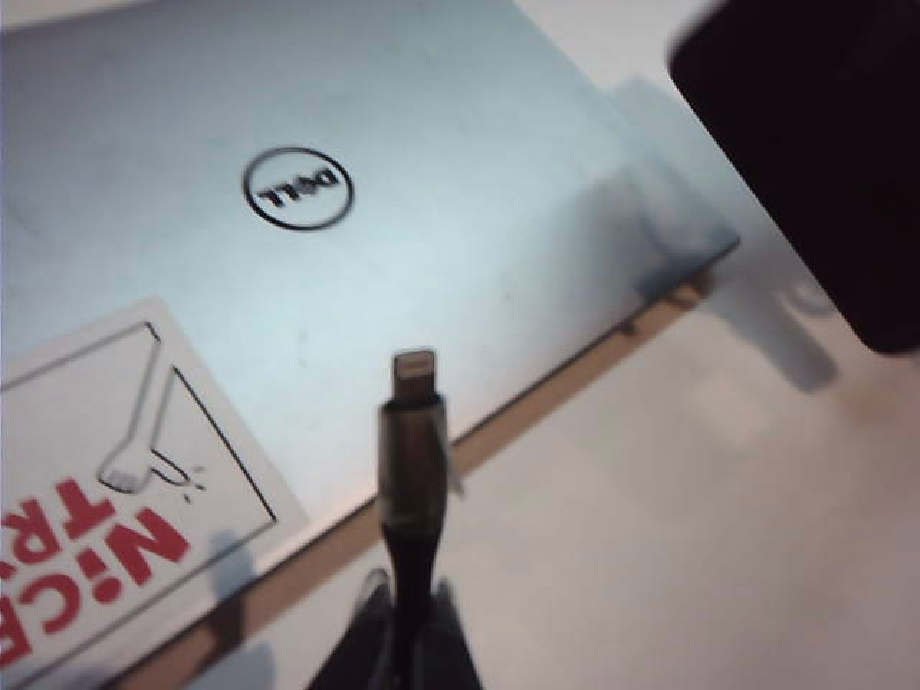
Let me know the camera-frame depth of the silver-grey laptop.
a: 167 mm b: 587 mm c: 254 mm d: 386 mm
c
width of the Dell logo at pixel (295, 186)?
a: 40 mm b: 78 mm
a
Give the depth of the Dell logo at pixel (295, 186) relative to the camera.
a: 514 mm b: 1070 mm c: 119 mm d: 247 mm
d
